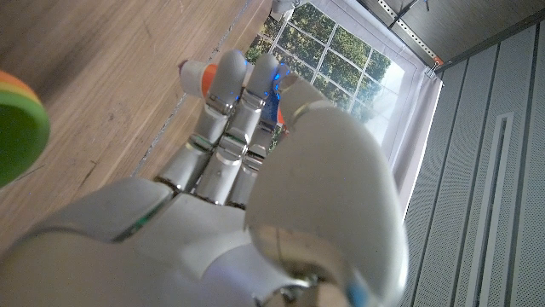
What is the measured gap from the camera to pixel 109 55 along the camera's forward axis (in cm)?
17.3

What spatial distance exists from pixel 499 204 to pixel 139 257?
1599 mm

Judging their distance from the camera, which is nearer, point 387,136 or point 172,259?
point 172,259

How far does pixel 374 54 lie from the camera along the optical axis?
86.0cm

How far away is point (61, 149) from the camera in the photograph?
0.18 metres

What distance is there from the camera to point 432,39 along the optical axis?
1.63 meters

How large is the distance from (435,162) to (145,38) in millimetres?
1814

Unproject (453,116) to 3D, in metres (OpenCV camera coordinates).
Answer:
(1.365, -0.311, 1.468)

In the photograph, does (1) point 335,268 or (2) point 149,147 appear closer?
(1) point 335,268

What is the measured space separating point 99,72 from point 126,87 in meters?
0.04

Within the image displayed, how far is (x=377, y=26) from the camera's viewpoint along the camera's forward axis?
85.0cm

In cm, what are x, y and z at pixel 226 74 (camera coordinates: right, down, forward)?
(-2.7, -4.3, 10.3)

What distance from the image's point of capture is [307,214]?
5.4cm

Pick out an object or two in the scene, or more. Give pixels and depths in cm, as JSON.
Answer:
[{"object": "glue stick", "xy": [192, 72], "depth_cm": 12.8}]

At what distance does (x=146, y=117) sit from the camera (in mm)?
287

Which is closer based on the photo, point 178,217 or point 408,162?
point 178,217

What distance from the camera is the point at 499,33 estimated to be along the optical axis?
4.571 ft

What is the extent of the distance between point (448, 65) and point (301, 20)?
1.71m
